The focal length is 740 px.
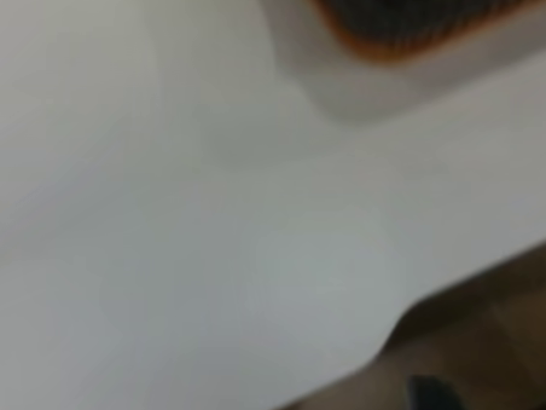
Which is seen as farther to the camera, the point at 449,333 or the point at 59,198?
the point at 449,333

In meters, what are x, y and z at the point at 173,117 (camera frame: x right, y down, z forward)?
(-0.072, -0.063, 0.541)

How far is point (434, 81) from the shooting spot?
0.54 metres

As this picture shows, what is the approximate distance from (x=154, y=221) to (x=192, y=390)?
0.12 metres

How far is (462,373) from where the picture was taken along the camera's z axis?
1.34 m

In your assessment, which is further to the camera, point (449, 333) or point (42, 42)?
point (449, 333)

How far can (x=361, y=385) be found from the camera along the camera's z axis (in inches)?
52.80

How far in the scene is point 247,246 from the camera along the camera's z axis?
0.51 metres

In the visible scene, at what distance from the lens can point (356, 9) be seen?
0.44 m

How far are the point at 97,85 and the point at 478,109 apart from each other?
10.85 inches

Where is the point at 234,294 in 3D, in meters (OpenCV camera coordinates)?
(-0.026, 0.061, 0.502)

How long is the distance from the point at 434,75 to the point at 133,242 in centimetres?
24.6

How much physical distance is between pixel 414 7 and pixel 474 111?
0.12 meters

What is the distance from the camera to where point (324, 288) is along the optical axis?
0.50 meters

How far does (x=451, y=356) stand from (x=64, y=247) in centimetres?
98.7

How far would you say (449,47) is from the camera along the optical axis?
21.51 inches

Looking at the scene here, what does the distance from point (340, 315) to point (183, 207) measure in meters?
0.13

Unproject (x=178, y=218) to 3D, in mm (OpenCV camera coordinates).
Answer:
(-66, 9, 519)

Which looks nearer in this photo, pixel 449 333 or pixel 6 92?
pixel 6 92

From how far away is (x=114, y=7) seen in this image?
1.853 feet

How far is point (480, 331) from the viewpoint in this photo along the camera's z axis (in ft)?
4.45
